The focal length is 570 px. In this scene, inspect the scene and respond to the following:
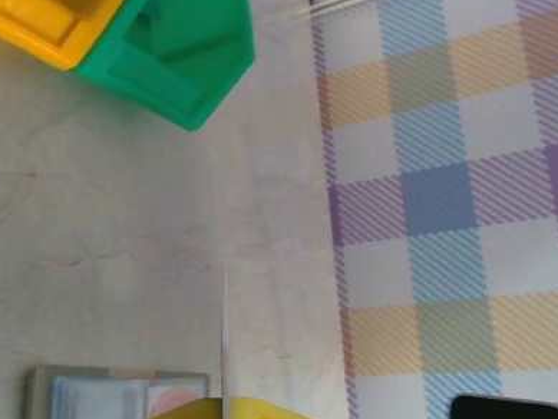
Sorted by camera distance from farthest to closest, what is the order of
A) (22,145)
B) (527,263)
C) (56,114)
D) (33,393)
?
1. (527,263)
2. (56,114)
3. (22,145)
4. (33,393)

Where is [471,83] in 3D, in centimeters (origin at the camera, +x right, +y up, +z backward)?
(25.5, 16.8, -78.4)

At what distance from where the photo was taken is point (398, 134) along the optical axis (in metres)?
0.811

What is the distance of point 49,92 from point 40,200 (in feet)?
0.210

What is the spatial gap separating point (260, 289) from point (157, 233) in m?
0.157

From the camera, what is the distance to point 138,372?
340mm

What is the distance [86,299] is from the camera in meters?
0.310

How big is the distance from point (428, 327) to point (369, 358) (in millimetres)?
87

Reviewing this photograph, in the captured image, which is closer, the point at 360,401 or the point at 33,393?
the point at 33,393

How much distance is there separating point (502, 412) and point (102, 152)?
0.850 ft

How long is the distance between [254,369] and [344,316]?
32.7 centimetres

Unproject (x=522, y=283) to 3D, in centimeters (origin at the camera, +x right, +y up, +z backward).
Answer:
(29.2, -8.9, -70.7)

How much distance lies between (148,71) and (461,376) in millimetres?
565

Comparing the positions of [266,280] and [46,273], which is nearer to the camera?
[46,273]

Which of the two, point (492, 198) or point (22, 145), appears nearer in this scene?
point (22, 145)

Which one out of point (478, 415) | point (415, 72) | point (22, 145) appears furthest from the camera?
point (415, 72)

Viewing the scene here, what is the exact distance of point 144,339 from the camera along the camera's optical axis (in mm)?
351

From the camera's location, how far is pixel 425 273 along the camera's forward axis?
755 millimetres

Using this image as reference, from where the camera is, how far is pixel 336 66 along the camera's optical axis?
0.871 m

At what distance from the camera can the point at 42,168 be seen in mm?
294

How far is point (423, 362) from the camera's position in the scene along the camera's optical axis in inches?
28.85

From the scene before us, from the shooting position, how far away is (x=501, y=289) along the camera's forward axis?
71.6 cm

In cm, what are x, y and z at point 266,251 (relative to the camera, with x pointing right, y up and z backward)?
(-1.3, -4.0, -53.8)
